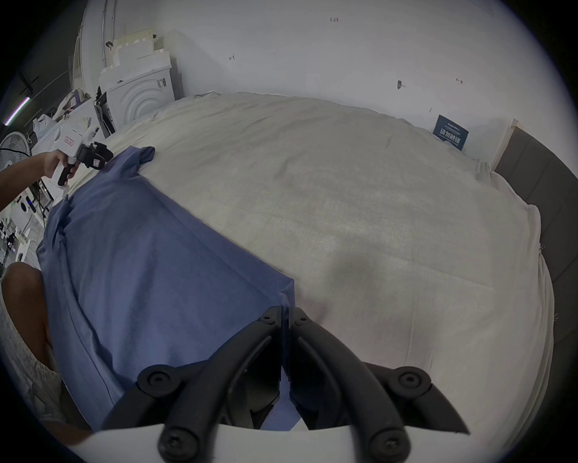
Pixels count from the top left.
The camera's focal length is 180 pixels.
In the depth comparison of the spot at (256, 341) and the spot at (329, 202), the closer one is the spot at (256, 341).
The camera's distance to the spot at (303, 161) is greater than its distance to the spot at (384, 324) by 13.8 centimeters.
The straight-line distance between the spot at (244, 104) and the spot at (384, 324) is 74.2 centimeters.
The spot at (244, 104) has a depth from the camera of 54.3 centimeters.
